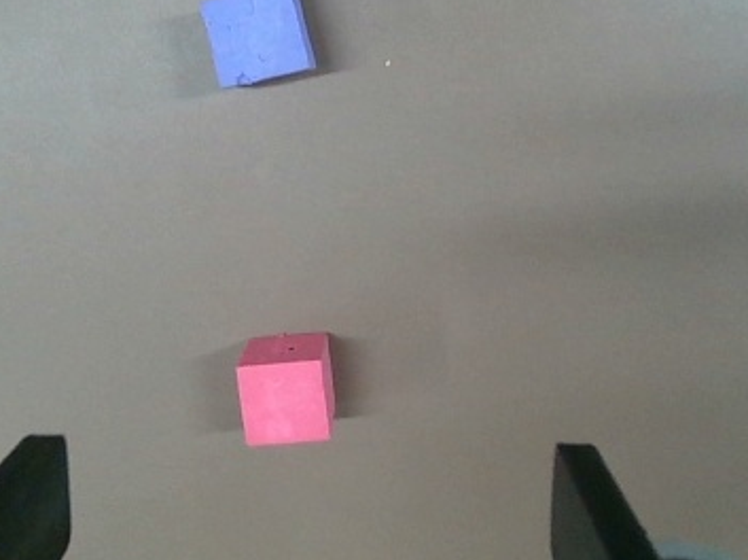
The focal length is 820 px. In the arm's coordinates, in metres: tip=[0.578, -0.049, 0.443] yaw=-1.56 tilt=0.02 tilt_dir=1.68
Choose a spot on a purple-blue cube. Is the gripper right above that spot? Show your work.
Purple-blue cube: at (257, 26)
Spot straight below the gripper: (365, 208)
Gap right in the image ≈ -0.068 m
Gap up in the image ≈ 0.129 m
Image right, in the arm's axes = (cos(yaw), sin(yaw)) = (cos(-1.56), sin(-1.56)) = (0.011, -1.000)
Image up, in the arm's axes = (-sin(yaw), cos(yaw)) = (1.000, 0.011)
Move = gap right × image right + gap up × image up = -0.068 × (0.011, -1.000) + 0.129 × (1.000, 0.011) = (0.128, 0.069) m
Goal = tip + move = (0.578, -0.049) + (0.128, 0.069) = (0.706, 0.020) m
Length of the move = √(0.128² + 0.069²) = 0.145 m
Lined up (within 0.02 m)? 0.145 ≥ 0.02, so no
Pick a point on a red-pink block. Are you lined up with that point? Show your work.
Red-pink block: at (285, 382)
Spot straight below the gripper: (365, 208)
Gap right in the image ≈ -0.057 m
Gap up in the image ≈ -0.115 m
Image right, in the arm's axes = (cos(yaw), sin(yaw)) = (cos(-1.56), sin(-1.56)) = (0.011, -1.000)
Image up, in the arm's axes = (-sin(yaw), cos(yaw)) = (1.000, 0.011)
Move = gap right × image right + gap up × image up = -0.057 × (0.011, -1.000) + (-0.115) × (1.000, 0.011) = (-0.116, 0.056) m
Goal = tip + move = (0.578, -0.049) + (-0.116, 0.056) = (0.462, 0.007) m
Length of the move = √((-0.116)² + 0.056²) = 0.129 m
Lined up (within 0.02 m)? 0.129 ≥ 0.02, so no
